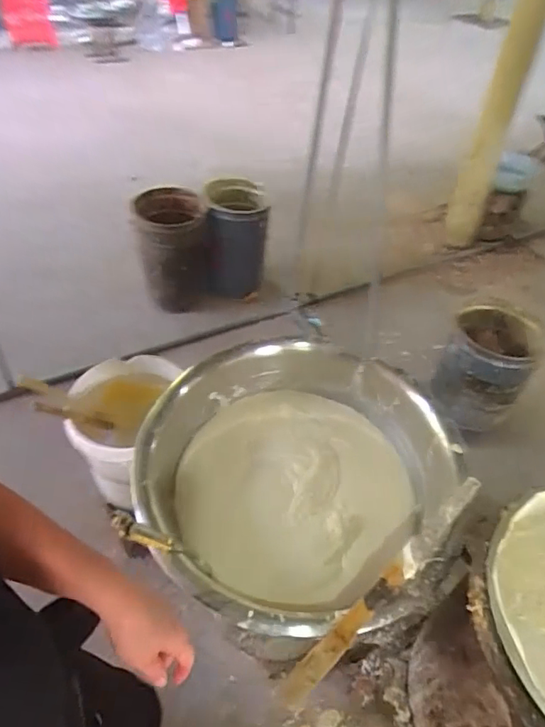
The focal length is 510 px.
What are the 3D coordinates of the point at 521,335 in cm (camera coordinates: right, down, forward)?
(82.5, -9.3, 168.9)

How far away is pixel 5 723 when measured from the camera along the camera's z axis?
0.820 ft

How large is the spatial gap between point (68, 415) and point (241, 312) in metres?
1.28

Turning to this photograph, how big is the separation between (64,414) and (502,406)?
132.3 centimetres

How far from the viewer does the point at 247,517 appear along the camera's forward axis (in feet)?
3.14

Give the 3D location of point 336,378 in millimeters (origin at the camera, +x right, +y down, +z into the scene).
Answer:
(134, 32, 1078)

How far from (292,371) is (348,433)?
0.17m

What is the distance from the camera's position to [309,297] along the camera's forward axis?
7.913 feet

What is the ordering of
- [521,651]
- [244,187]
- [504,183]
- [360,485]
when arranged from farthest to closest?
[504,183], [244,187], [360,485], [521,651]

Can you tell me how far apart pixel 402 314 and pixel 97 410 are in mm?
1506

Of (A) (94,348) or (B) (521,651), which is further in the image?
(A) (94,348)

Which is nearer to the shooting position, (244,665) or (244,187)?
(244,665)

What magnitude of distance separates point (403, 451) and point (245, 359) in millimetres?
368

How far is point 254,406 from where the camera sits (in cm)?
105.5

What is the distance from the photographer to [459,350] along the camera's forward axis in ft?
5.15

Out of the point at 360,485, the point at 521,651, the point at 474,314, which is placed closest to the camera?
the point at 521,651

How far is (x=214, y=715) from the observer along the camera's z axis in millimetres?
1235

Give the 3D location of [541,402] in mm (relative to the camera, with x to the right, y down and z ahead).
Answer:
(1125, 165, 2132)

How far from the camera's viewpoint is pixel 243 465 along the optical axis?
38.74 inches

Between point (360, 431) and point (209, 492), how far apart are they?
13.10 inches

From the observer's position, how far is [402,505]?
948 millimetres

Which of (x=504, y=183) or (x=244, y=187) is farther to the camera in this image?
(x=504, y=183)

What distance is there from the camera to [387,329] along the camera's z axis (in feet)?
7.26
